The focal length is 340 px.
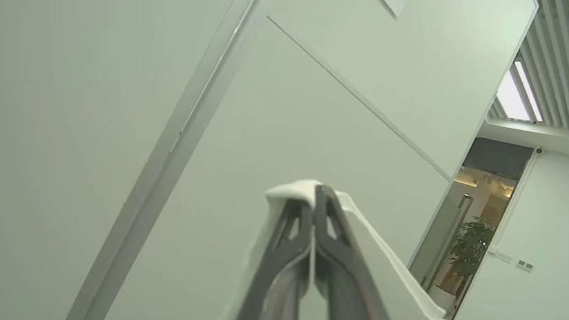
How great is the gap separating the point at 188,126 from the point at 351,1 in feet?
1.550

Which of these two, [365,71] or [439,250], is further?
[439,250]

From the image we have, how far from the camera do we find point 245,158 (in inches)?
30.21

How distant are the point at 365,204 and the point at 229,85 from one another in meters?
0.562

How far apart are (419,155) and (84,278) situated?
3.198 feet

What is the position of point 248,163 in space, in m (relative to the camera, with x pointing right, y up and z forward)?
(-0.081, -0.008, 0.774)

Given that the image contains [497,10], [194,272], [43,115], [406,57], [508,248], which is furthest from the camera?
[508,248]

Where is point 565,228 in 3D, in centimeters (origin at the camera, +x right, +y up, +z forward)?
(266.9, -64.4, 298.5)

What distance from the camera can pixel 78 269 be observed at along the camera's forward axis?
2.088 feet

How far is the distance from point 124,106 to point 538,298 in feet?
12.358

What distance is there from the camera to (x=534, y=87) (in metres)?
2.680

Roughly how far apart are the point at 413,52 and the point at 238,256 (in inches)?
28.67

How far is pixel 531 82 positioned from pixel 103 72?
3138mm

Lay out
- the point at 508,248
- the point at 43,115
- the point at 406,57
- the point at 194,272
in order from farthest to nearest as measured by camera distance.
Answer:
the point at 508,248, the point at 406,57, the point at 194,272, the point at 43,115

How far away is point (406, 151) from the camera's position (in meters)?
1.061

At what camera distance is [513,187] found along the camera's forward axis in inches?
135.90

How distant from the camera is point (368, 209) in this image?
40.74 inches

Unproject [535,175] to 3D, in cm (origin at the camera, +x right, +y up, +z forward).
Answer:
(259.4, -15.2, 332.2)

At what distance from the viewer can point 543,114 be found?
116.77 inches

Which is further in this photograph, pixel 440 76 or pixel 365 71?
pixel 440 76

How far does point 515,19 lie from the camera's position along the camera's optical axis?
1.171m

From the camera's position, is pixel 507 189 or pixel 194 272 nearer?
pixel 194 272

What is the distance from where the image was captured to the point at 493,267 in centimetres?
325.3
